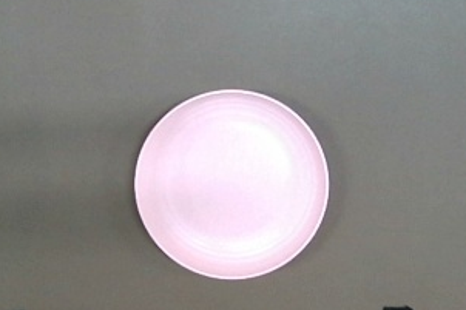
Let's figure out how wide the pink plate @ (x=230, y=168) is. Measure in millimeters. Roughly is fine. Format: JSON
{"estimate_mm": 197}
